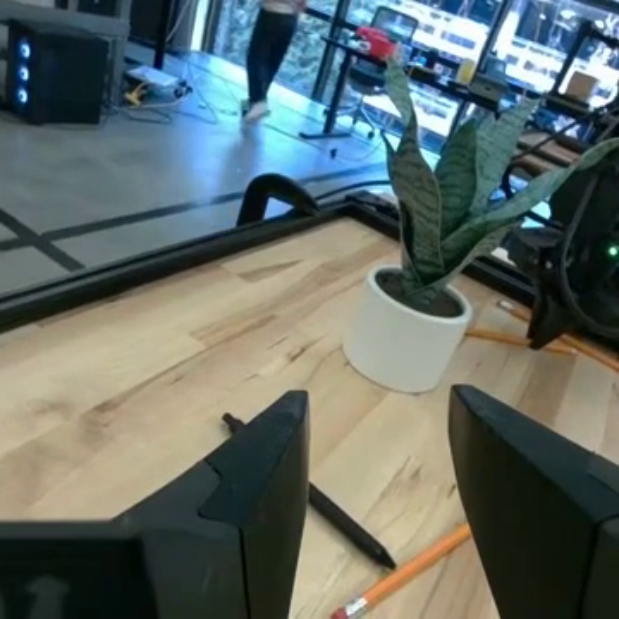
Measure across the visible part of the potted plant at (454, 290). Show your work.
Actual size ≈ 23.1 cm
Endpoints: (428, 389), (501, 114)
Size in the image = √((501 − 428)² + (389 − 114)²) = 285 px
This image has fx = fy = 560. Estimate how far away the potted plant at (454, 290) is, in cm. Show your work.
Distance from the camera = focal length × actual size ÷ size in the image = 560 × 23.1 ÷ 285 = 45.4 cm
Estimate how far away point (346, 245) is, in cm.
72.9
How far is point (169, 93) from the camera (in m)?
4.447
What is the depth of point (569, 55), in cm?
369.4
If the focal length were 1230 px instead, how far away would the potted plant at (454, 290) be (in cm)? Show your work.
Distance from the camera = focal length × actual size ÷ size in the image = 1230 × 23.1 ÷ 285 = 99.7 cm
